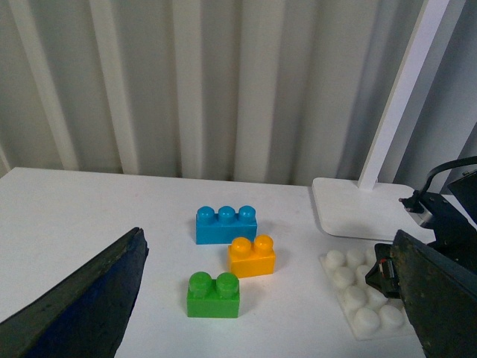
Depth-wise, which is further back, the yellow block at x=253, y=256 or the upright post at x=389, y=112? The upright post
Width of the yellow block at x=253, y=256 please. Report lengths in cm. 7 centimetres
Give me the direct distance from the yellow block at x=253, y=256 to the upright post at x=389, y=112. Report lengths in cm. 34 centimetres
